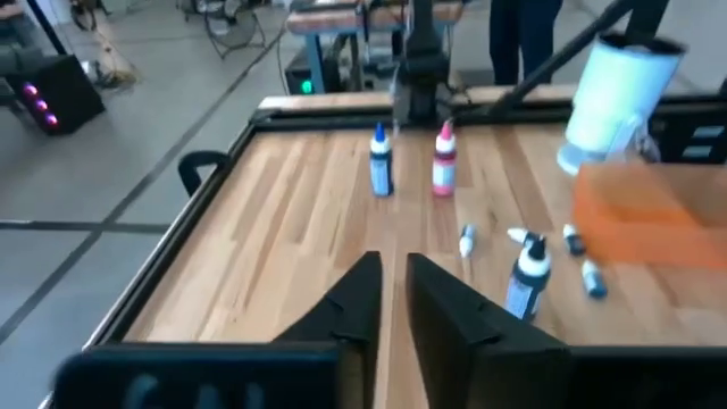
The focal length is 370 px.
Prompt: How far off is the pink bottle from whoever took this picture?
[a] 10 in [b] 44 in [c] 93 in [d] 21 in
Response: [d] 21 in

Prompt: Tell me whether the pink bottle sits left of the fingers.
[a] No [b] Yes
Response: [a] No

